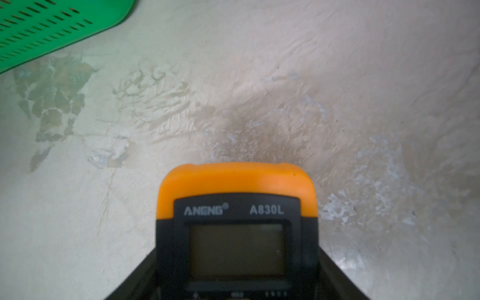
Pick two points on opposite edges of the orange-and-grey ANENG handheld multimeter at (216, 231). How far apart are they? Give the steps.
Actual span ≈ 6.2 cm
Opposite edges: (156, 231), (317, 231)
Apparent span = 317 − 156 = 161 px
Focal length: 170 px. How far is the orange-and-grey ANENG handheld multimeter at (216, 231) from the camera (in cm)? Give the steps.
Depth = focal length × actual span ÷ apparent span = 170 × 6.2 ÷ 161 = 6.5 cm
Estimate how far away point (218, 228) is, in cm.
6.5
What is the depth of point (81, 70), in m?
0.162
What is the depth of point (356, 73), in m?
0.111
